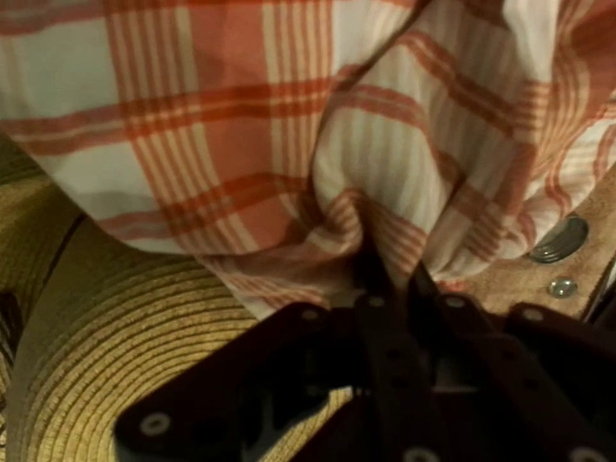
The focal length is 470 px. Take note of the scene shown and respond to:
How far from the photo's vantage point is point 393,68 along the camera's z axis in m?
0.138

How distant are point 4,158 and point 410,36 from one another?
198mm

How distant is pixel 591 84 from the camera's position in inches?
6.41

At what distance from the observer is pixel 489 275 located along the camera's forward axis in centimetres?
35.3

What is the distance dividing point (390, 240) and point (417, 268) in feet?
0.044

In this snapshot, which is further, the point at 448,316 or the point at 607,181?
the point at 607,181

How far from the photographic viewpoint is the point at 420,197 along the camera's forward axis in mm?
142

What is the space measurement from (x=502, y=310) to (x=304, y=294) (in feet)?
0.911

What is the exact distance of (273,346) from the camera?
0.347ft

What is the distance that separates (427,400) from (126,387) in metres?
0.135

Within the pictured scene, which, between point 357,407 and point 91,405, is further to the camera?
point 91,405

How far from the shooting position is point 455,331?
11.2 cm

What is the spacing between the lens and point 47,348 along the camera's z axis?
17.8 cm

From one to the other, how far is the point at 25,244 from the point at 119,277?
79 millimetres

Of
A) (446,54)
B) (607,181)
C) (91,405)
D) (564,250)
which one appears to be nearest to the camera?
(446,54)

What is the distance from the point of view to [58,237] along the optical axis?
0.773 feet

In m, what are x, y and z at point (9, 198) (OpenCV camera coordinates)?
(-0.133, -0.014, 0.207)

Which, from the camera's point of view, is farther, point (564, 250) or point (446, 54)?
point (564, 250)

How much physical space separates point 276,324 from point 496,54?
0.102m

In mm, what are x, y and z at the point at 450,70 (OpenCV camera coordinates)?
(44, -50, 146)

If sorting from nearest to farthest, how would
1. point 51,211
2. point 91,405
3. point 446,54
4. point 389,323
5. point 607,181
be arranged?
point 389,323, point 446,54, point 91,405, point 51,211, point 607,181

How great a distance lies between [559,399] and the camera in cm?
8.4

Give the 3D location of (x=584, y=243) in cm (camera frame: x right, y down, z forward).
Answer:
(20.0, 0.9, 34.4)
